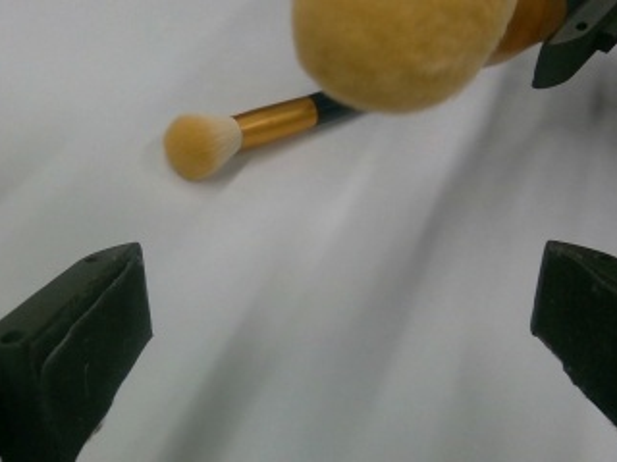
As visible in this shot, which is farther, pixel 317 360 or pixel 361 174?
pixel 361 174

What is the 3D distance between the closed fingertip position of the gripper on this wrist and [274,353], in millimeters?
70

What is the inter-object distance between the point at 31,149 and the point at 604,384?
0.23m

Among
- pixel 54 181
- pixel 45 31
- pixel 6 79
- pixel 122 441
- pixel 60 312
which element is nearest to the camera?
pixel 60 312

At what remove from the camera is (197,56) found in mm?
244

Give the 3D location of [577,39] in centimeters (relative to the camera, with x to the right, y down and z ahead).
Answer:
(8.5, -6.0, 13.3)

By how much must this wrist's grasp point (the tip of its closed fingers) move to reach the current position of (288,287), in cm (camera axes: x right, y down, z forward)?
(-1.6, 1.7, 6.8)

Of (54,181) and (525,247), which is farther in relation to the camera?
(525,247)

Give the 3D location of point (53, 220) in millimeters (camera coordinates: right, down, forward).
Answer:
(-109, -5, 175)

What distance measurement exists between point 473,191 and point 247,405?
0.16 metres

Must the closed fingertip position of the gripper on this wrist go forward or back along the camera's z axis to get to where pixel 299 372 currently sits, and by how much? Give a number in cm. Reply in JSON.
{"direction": "forward", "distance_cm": 5.1}

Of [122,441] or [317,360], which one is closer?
[122,441]

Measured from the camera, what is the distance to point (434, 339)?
18.3 cm

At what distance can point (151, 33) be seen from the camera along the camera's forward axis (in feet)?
0.81

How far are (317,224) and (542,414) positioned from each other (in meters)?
0.12

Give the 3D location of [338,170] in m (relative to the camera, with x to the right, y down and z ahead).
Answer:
(0.016, -0.032, 0.221)

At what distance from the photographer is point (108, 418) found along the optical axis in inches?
5.62

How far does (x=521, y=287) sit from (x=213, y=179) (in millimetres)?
159

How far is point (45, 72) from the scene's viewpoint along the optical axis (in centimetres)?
21.6

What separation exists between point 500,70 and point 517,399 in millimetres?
226

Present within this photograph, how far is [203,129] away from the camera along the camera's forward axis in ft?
0.61

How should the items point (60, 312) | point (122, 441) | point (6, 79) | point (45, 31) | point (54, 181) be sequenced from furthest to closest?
point (45, 31) → point (6, 79) → point (54, 181) → point (122, 441) → point (60, 312)

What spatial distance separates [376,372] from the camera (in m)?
0.17

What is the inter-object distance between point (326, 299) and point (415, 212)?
0.07 metres

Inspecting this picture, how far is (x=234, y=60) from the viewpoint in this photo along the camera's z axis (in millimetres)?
248

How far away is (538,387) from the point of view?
181 mm

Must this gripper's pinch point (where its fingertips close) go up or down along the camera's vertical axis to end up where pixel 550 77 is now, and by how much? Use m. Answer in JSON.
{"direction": "up", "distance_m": 0.060}
